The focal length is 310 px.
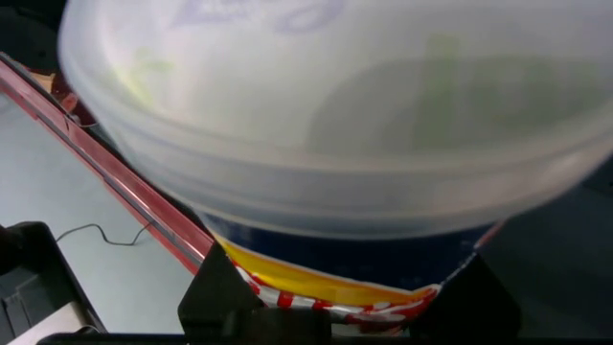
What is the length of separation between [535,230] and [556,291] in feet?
0.195

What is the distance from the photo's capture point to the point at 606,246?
290 millimetres

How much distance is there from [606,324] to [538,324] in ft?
0.169

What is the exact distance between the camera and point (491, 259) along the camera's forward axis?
0.291m

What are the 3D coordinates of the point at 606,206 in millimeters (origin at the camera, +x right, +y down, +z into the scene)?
(307, 36, 314)

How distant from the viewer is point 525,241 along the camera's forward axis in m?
0.299

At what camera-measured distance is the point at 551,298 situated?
0.266 metres

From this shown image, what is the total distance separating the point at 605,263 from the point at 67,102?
2.215 ft

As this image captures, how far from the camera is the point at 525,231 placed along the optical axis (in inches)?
12.02

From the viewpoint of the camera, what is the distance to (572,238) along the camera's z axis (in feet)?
0.976

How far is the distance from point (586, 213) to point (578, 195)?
20 mm

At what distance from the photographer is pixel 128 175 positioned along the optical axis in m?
0.408

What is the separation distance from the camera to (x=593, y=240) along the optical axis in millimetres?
295

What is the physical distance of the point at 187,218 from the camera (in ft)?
1.139

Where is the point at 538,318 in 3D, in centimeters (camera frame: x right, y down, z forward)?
(19.5, 12.3, 25.7)

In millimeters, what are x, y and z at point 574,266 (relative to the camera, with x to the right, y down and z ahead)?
(245, 87, 281)
